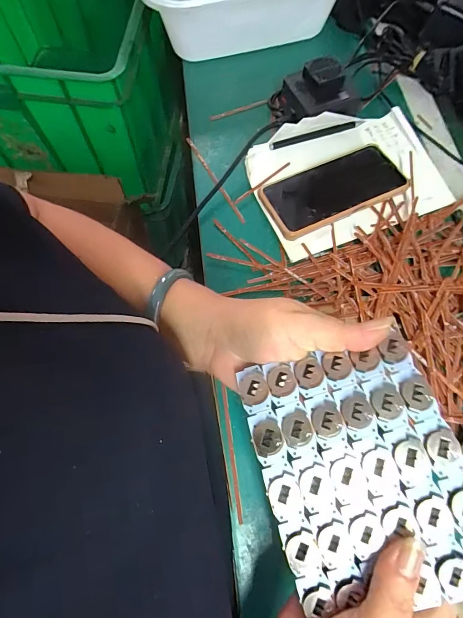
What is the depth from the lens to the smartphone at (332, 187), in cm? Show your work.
Opposite edges: (271, 216), (394, 164)
Actual span across the line of sight ~ 15.4 cm
Span in the image = sqrt((394 - 271)**2 + (216 - 164)**2) = 134 px
Focal length ~ 350 px
Distance = focal length * actual span / span in the image = 350 * 15.4 / 134 = 40.2 cm
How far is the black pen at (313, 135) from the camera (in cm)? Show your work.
Opposite edges: (270, 147), (355, 123)
Actual span across the line of sight ~ 11.0 cm
Span in the image = sqrt((355 - 270)**2 + (147 - 123)**2) = 88 px
Distance = focal length * actual span / span in the image = 350 * 11.0 / 88 = 43.8 cm
